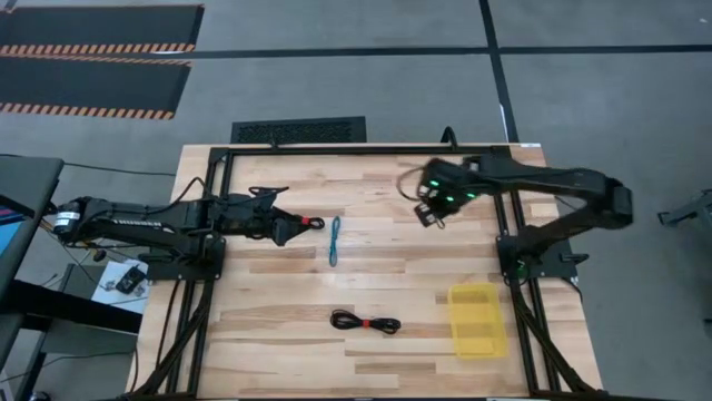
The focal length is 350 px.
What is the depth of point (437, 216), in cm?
81.5
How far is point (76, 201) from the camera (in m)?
0.742
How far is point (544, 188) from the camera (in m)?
0.667
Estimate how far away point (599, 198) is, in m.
0.640
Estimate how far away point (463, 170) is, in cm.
72.5
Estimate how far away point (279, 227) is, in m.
0.756
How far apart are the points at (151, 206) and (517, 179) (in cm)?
73.3
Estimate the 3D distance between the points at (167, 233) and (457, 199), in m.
0.700
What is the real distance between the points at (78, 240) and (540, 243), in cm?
104.0
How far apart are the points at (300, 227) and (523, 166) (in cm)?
49.6
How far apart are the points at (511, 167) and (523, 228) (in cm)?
30.7
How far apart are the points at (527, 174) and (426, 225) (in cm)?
24.0
